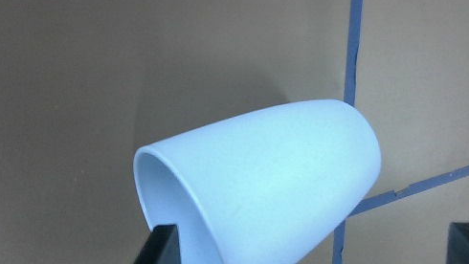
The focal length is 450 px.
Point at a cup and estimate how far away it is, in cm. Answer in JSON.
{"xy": [255, 186], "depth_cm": 17.2}
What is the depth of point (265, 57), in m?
0.244
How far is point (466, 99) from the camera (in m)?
0.362
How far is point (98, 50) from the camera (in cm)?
19.5
